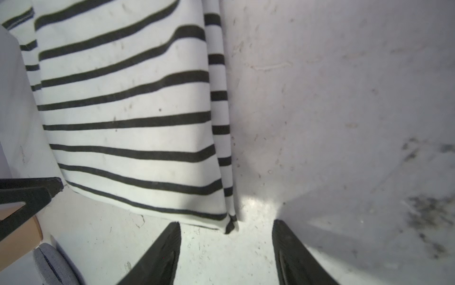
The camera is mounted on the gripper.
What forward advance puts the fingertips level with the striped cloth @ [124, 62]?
45 mm
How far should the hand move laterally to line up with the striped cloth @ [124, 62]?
60 mm left
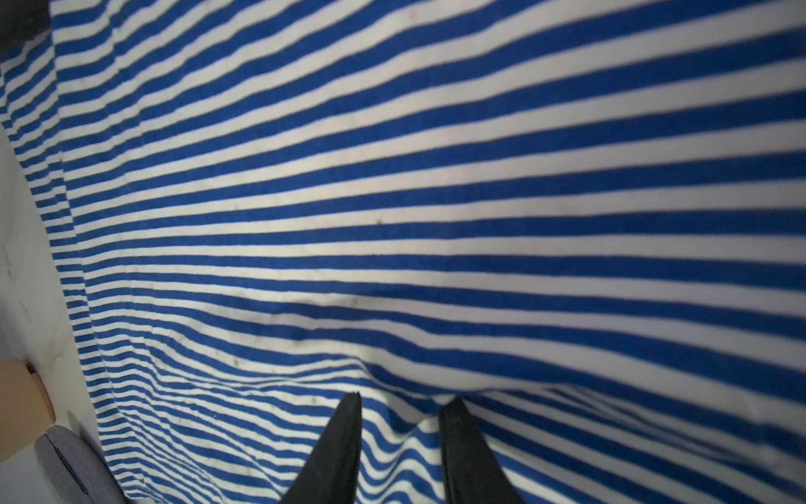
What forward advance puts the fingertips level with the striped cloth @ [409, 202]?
19 mm
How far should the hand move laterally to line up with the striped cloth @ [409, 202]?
5 mm right
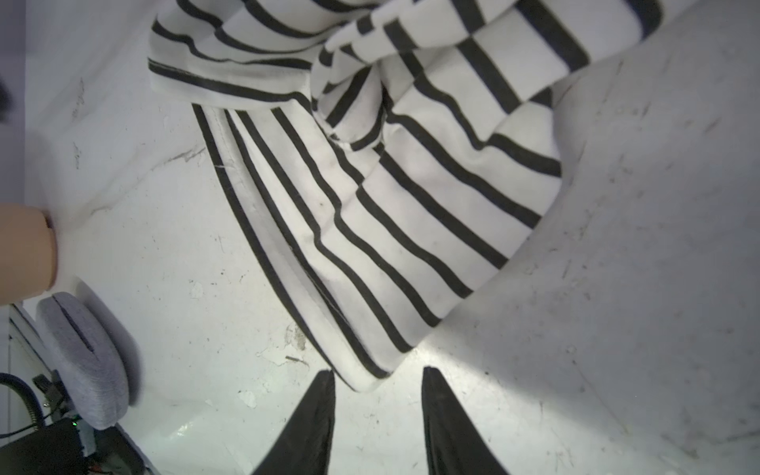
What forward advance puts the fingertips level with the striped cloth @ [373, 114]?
66 mm
